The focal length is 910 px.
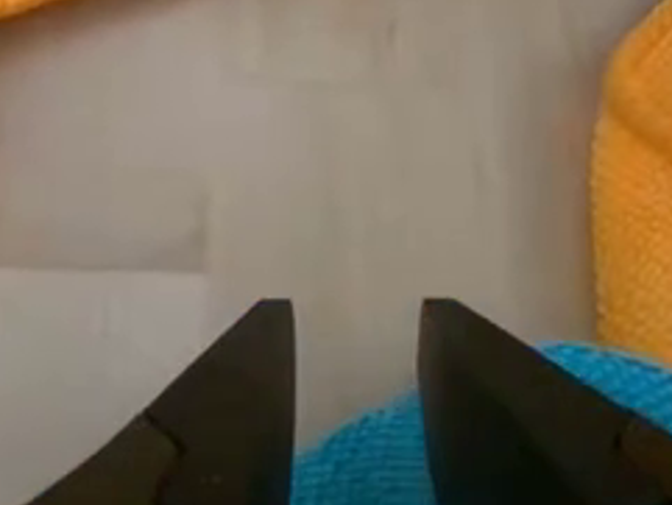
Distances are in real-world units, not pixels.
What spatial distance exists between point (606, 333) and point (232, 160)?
0.200 feet

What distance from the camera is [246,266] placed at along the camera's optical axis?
0.447 ft

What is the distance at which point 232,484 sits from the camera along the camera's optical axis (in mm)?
64

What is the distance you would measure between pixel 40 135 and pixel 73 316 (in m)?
0.029

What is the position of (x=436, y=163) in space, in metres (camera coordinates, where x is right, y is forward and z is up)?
(0.016, 0.146, 0.014)

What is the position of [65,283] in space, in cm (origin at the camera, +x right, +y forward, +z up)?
(-4.0, 13.1, -0.4)

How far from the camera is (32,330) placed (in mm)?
128

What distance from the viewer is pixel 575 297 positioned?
0.142 m

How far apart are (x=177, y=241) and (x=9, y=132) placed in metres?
0.031

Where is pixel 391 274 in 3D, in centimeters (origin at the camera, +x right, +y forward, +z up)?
(0.8, 14.0, -0.3)

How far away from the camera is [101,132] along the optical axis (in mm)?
138

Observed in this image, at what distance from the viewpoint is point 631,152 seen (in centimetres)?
13.7

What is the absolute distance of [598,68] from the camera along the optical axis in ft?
0.507

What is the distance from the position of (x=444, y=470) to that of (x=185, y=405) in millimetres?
33

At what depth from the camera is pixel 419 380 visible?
0.357 feet

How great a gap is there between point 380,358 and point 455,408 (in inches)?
1.72

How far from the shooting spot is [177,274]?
0.134 metres

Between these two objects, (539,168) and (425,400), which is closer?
(425,400)

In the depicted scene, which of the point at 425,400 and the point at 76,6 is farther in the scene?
the point at 76,6

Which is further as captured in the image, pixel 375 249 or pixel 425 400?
pixel 375 249

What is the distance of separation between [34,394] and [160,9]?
0.064m
